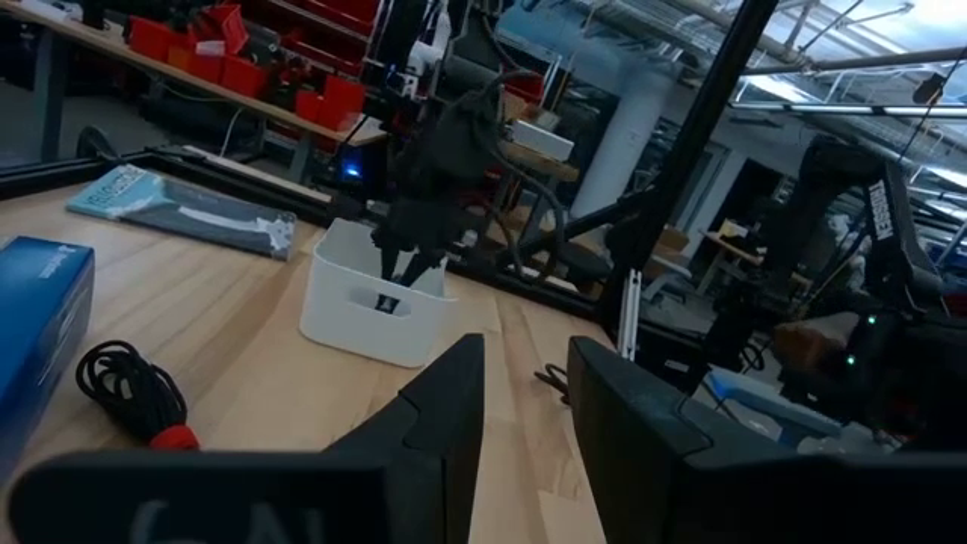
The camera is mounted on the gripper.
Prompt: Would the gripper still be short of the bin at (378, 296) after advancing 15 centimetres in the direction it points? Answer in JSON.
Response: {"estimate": true}

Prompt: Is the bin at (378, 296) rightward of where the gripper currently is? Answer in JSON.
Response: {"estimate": false}

